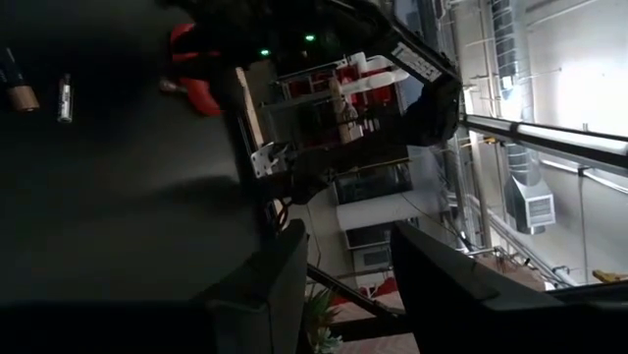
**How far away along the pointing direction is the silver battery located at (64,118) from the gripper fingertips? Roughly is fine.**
17 cm more.

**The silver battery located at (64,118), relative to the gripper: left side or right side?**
Easy: left.

